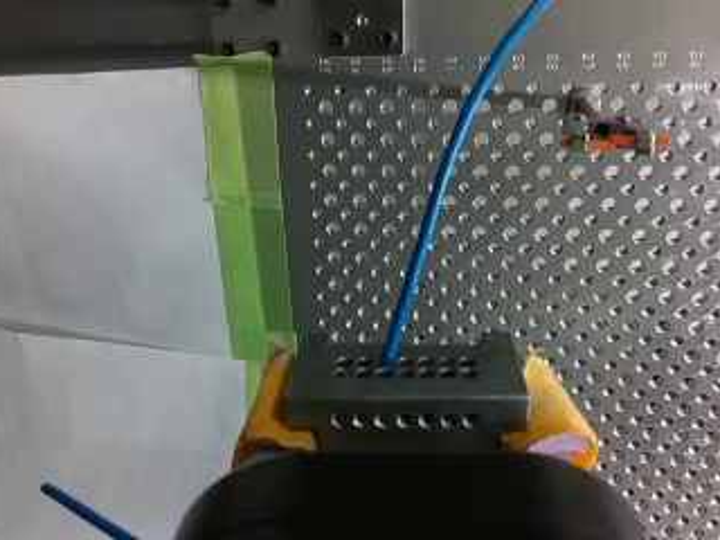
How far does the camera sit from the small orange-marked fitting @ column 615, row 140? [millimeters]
about 257 millimeters
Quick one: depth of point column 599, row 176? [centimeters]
about 41.5 centimeters
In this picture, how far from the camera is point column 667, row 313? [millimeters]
about 433 millimeters
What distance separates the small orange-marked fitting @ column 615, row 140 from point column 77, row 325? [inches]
about 17.3 inches
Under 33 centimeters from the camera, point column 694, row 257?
no
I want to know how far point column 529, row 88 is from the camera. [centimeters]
about 41.0 centimeters
